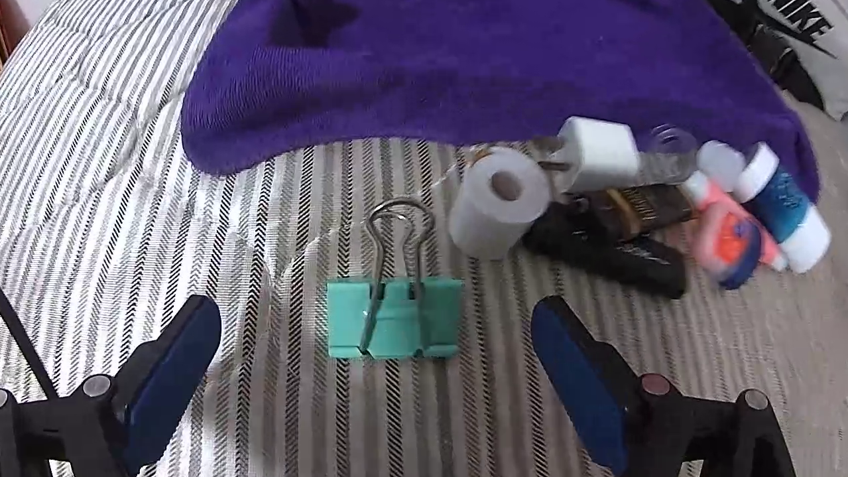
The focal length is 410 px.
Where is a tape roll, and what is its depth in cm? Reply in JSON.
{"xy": [500, 204], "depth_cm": 12.4}
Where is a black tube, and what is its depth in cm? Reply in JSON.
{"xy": [610, 244], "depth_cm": 13.3}
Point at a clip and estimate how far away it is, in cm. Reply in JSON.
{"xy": [394, 316], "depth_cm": 11.9}
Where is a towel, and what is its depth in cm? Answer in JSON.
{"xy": [484, 32], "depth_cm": 21.5}
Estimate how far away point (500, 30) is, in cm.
21.7
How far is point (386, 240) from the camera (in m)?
0.147
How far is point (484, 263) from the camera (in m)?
0.143
